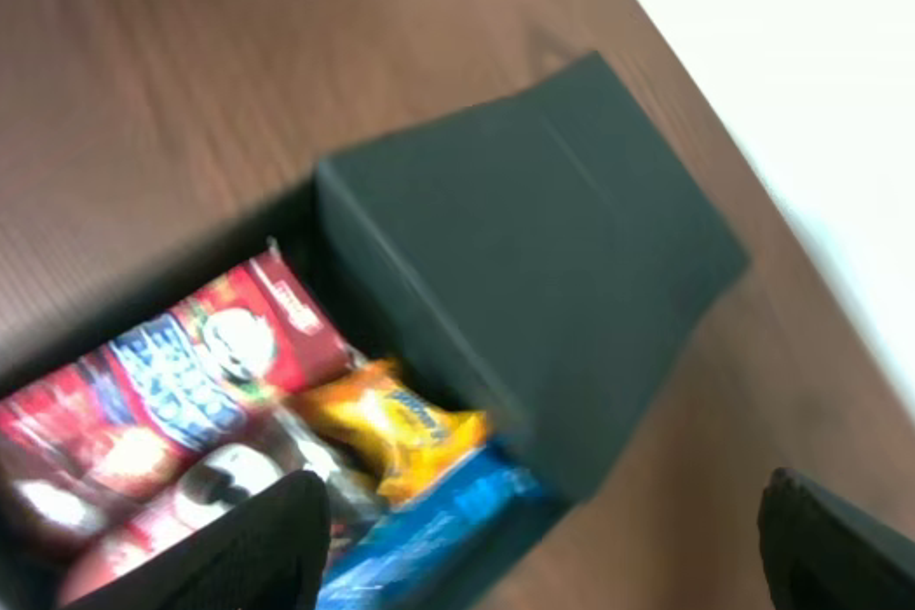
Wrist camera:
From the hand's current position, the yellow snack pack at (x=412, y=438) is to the left.
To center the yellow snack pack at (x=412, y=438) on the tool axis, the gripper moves 0.06 m to the left and 0.09 m down.
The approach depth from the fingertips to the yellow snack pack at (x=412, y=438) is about 0.14 m.
